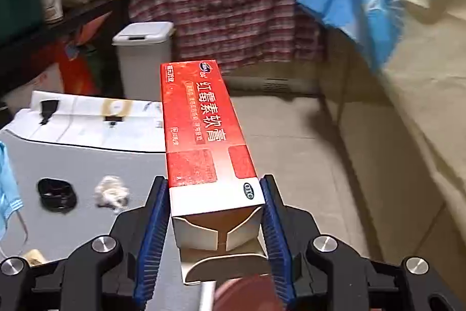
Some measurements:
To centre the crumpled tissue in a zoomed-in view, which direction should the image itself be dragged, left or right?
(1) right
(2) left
(1) right
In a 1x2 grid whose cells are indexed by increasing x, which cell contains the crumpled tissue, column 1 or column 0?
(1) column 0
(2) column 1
(1) column 0
